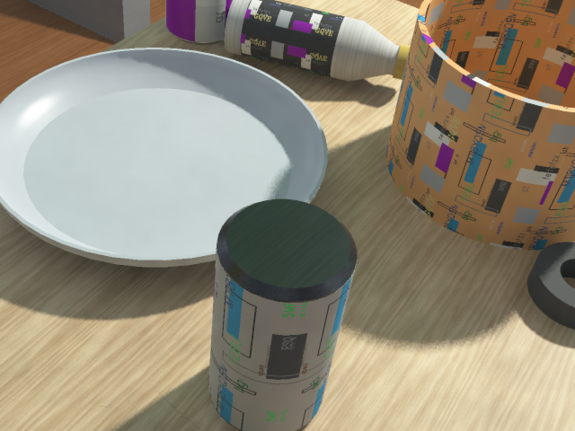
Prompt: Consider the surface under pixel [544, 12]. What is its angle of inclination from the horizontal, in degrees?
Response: 90

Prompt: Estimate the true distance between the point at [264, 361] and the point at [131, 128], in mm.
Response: 285

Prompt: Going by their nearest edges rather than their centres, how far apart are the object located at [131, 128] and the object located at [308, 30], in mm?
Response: 39

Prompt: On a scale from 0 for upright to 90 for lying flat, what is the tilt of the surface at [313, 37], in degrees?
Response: 37

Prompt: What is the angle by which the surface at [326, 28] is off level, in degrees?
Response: 30

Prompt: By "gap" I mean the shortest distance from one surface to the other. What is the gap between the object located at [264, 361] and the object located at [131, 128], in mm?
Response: 50

